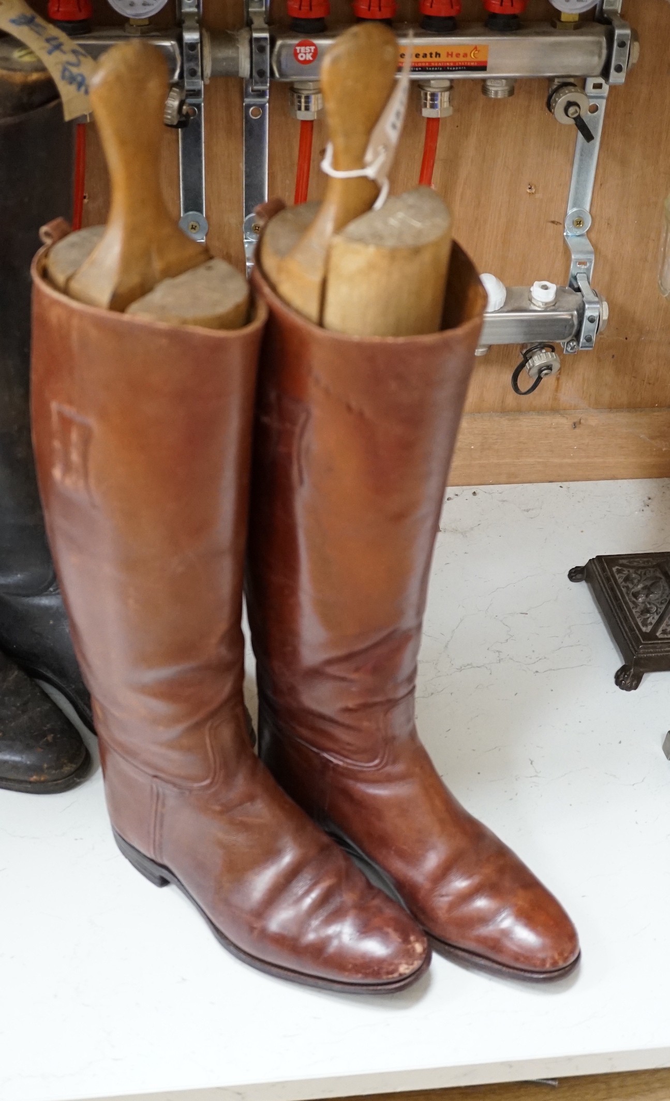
Operator: What depth does the camera see the brown leather riding boot at (186, 641) at?
Robot: Approx. 113 cm
Operator: What depth does the camera see the stainless steel manifold bar at (425, 49) at?
Robot: Approx. 141 cm
Operator: What depth does the camera see the leather boot sole at (242, 955) at?
Robot: Approx. 121 cm
Operator: What depth does the camera see point (300, 281) at?
Robot: Approx. 106 cm
Operator: What depth does the camera see point (521, 319) at?
Robot: Approx. 154 cm
Operator: What depth does the camera see point (48, 287) at?
Robot: Approx. 104 cm
